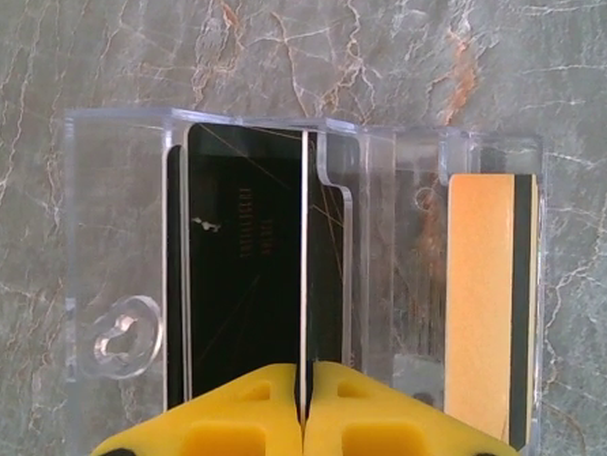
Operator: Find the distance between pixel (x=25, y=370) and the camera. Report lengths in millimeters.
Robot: 237mm.
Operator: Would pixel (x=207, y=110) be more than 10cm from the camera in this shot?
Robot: Yes.
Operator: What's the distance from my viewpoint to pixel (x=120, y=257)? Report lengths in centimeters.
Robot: 21.8cm.
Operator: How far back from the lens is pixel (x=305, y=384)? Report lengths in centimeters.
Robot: 8.2cm.
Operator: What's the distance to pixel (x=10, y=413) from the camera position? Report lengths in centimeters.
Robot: 24.1cm.
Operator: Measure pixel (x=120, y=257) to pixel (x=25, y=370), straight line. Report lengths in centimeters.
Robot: 7.2cm.
